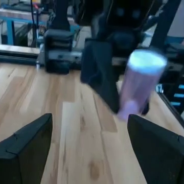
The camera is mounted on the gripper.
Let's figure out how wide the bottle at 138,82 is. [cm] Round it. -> 2
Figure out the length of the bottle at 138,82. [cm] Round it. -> 6
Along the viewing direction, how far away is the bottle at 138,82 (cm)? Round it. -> 13
